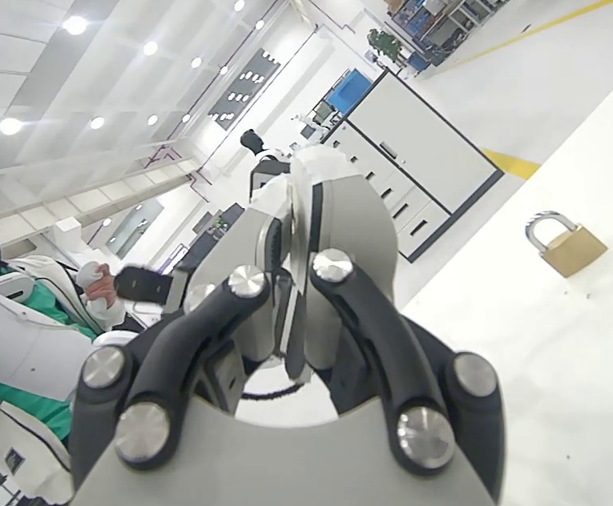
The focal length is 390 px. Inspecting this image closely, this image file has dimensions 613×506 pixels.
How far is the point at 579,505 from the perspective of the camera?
0.832 ft

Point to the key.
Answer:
[293,234]

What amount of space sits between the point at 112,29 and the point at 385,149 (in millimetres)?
3372

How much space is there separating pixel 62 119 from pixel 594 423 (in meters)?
5.213

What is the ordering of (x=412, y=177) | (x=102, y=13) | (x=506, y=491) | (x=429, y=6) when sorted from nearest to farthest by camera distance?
1. (x=506, y=491)
2. (x=412, y=177)
3. (x=102, y=13)
4. (x=429, y=6)

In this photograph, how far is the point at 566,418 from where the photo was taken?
0.976ft

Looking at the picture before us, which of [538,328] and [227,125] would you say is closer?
[538,328]

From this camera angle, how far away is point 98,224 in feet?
19.679

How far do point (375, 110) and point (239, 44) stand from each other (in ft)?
14.536

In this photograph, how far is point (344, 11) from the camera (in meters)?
5.621

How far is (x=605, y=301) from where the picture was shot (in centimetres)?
32.8

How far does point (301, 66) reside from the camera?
573.4cm

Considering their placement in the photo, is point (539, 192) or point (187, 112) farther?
point (187, 112)

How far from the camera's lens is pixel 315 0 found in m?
5.639

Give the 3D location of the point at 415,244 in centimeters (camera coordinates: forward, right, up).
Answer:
(277.5, 75.7, 6.3)

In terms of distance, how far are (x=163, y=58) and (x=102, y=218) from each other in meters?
2.683

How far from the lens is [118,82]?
4.368 meters

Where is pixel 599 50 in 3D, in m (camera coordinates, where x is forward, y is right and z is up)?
(2.415, 1.958, 1.316)
